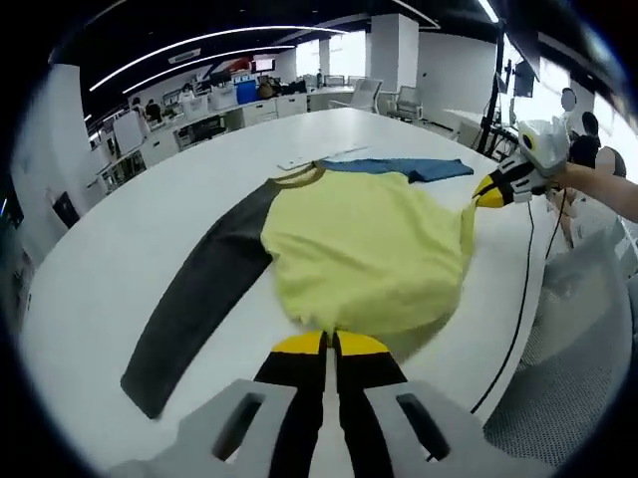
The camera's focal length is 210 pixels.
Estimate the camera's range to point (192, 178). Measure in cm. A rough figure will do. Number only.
49

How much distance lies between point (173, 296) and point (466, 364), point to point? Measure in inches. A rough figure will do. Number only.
15

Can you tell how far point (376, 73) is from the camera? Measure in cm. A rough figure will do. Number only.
327

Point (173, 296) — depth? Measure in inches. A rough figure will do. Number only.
9

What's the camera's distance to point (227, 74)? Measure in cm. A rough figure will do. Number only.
376

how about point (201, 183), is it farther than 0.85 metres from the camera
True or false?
False.

